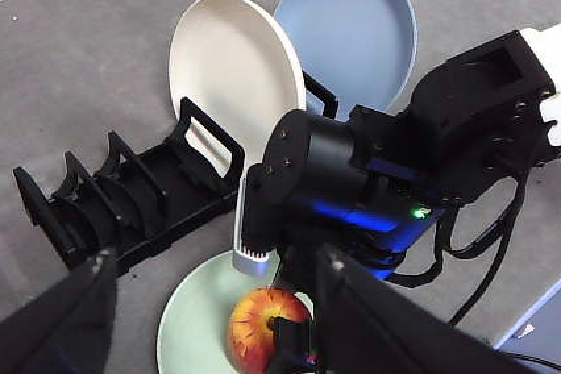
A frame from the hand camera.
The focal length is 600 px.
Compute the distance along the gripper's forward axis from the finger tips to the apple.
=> 29.5 centimeters
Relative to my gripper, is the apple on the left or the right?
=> Right
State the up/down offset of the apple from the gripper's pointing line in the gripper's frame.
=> Down 23.3 centimeters
